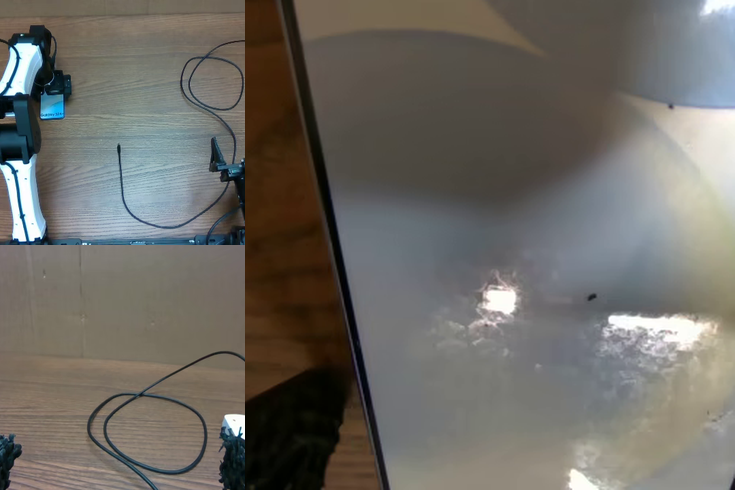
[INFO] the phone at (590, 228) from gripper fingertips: 0.045 metres
